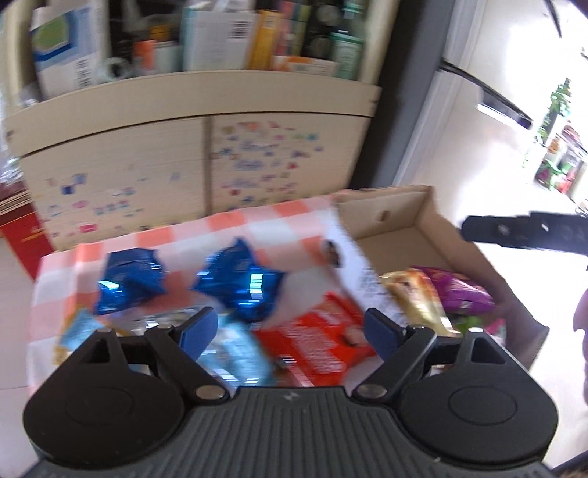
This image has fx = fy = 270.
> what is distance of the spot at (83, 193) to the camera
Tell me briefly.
Its depth is about 28.2 cm.
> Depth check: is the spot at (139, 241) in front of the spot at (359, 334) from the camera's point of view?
no
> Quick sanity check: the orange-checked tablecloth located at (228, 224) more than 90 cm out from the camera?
no
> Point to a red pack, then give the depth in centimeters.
(320, 346), 24.2 cm
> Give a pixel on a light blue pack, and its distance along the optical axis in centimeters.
(239, 353), 21.4 cm
